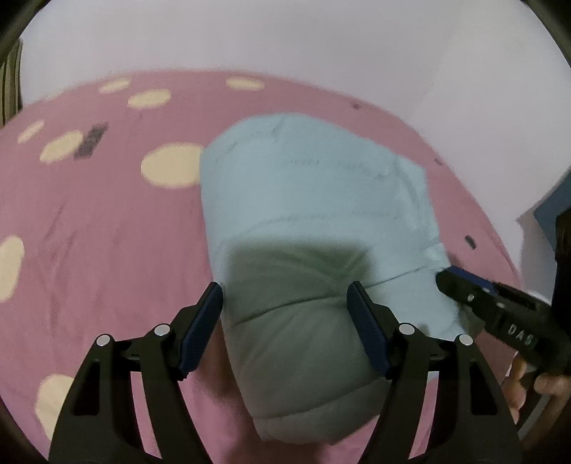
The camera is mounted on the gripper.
So how far away from us is the spot at pixel (184,79) in this picture? Give it in millimeters.
Answer: 439
Of the two, the spot at pixel (348,117) and the spot at pixel (190,120), which is closest to the camera?
Answer: spot at pixel (190,120)
How much distance separates the camera from the spot at pixel (314,111)? Give it in millimeters.
Answer: 470
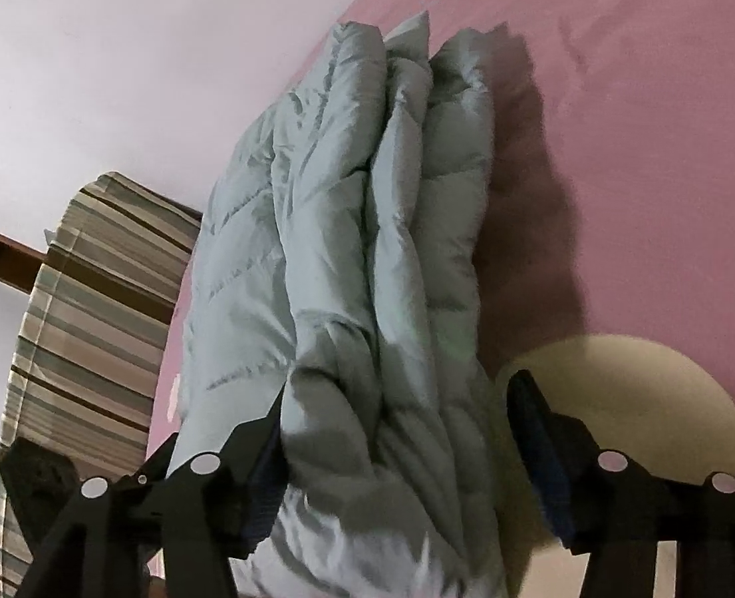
So how far away from us is the spot at pixel (514,359) in this picture? Give it in millimeters.
Answer: 115
Of the two, the spot at pixel (549,154) and the spot at pixel (330,519), which is closest to the camera?
Answer: spot at pixel (330,519)
How much distance separates the camera from the spot at pixel (712,391)? Give it in millimeters.
Answer: 63
